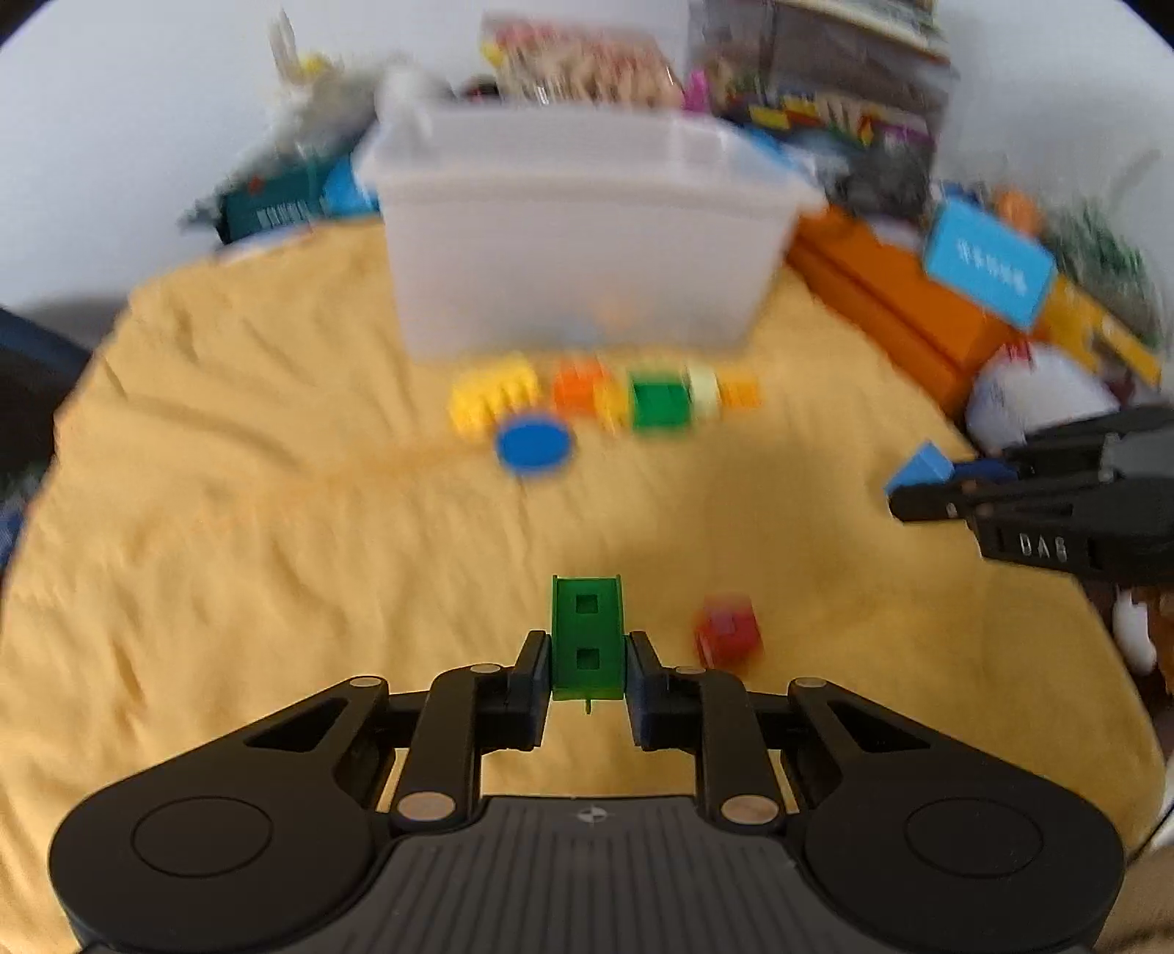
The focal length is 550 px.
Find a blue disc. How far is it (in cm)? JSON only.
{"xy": [534, 442], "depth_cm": 27.4}
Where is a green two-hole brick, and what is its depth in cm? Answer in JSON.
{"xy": [588, 624], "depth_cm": 15.1}
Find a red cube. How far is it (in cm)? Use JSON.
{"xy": [727, 635], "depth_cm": 20.2}
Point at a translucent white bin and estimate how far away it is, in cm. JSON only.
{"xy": [580, 272], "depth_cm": 29.4}
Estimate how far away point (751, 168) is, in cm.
32.4
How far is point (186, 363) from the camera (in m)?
0.289
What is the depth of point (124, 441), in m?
0.244
